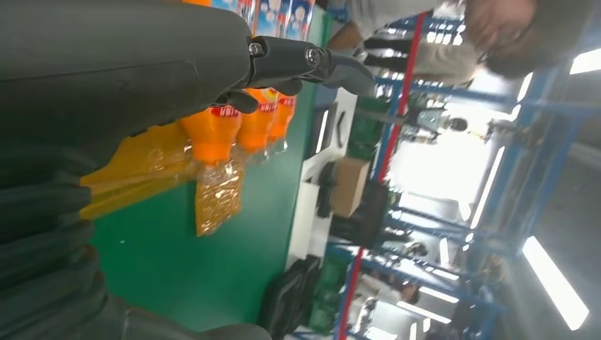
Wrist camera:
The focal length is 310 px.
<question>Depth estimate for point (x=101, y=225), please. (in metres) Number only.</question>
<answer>0.318</answer>
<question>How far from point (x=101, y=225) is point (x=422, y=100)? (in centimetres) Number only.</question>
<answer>294.9</answer>
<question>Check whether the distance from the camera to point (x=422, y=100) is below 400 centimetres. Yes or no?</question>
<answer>yes</answer>
